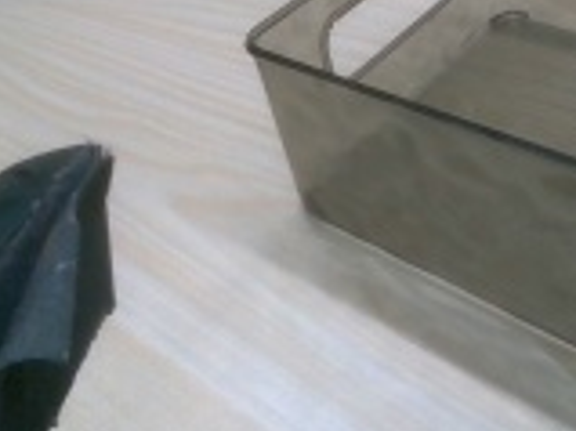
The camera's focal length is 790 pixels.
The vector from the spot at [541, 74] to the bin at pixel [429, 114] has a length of 143 millimeters.
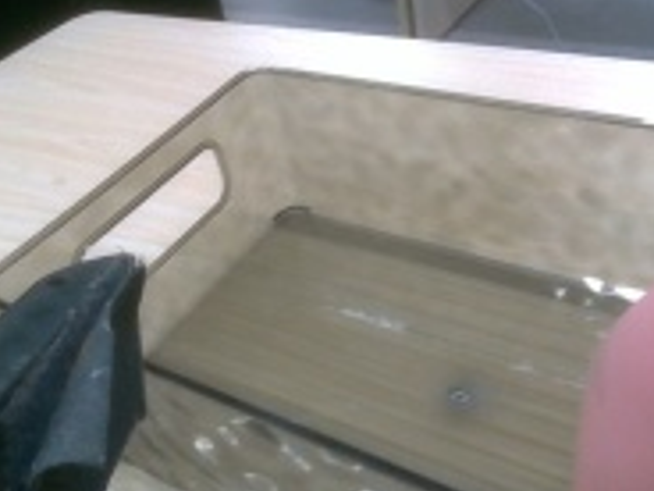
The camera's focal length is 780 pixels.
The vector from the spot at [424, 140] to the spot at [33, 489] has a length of 258 millimeters.
